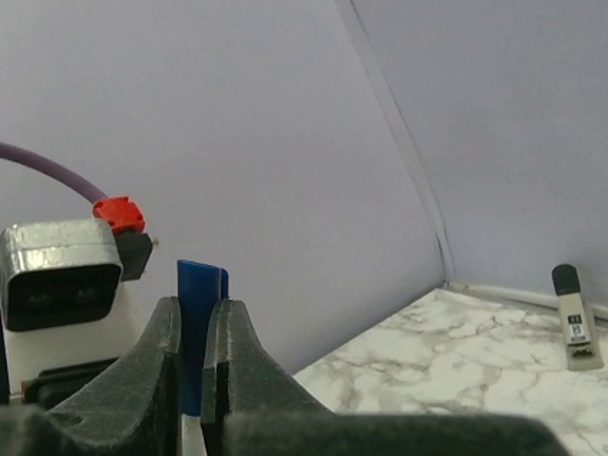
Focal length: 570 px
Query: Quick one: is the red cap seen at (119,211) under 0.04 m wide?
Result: yes
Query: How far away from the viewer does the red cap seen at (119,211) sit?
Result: 233 mm
